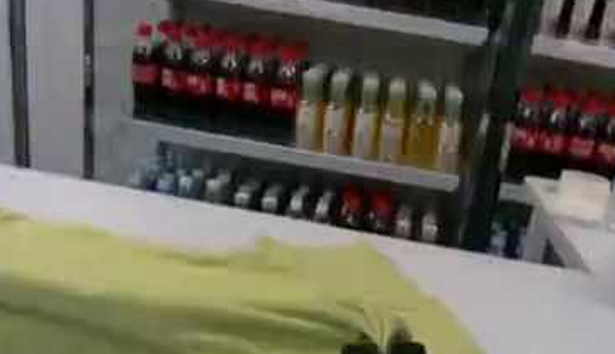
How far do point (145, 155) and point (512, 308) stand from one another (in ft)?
4.264

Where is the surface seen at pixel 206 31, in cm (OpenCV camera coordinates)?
(-25.9, -37.6, 155.5)

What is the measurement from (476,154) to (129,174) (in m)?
0.924

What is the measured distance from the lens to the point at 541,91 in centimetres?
134.7

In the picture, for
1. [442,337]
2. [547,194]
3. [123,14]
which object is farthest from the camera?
[123,14]

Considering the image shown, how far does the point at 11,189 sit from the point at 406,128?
0.930 meters

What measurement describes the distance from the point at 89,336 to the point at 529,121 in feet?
4.065

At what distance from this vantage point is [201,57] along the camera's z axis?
1470mm

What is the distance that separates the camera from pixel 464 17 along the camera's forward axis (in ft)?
4.489

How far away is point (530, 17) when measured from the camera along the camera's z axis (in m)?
1.189

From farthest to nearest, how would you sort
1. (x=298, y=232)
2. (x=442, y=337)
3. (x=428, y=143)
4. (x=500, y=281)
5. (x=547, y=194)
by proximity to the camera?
(x=428, y=143), (x=547, y=194), (x=298, y=232), (x=500, y=281), (x=442, y=337)

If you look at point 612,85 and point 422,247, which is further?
point 612,85

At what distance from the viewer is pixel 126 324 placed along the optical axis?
310 millimetres

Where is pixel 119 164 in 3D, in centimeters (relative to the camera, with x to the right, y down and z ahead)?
(-49.4, -2.9, 157.0)

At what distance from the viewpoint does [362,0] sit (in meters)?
1.408

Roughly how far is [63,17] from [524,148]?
1638 millimetres

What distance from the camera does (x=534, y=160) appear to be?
1366 millimetres

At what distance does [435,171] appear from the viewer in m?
1.398

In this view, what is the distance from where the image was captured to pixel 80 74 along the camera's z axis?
7.016 feet

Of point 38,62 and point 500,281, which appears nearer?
point 500,281

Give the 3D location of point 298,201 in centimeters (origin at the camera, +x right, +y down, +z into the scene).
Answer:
(-2.1, 6.7, 149.0)

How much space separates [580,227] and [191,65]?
3.294ft

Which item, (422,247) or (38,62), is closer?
(422,247)
